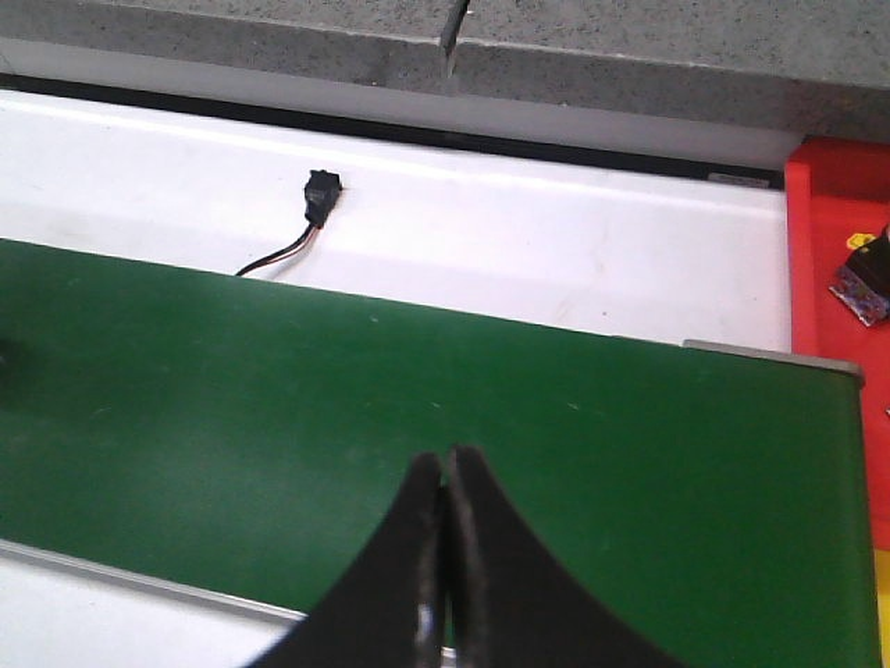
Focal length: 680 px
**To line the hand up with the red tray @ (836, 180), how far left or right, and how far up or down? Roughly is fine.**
0.24 meters to the right, then 0.00 meters up

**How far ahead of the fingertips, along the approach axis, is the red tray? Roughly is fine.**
about 0.34 meters

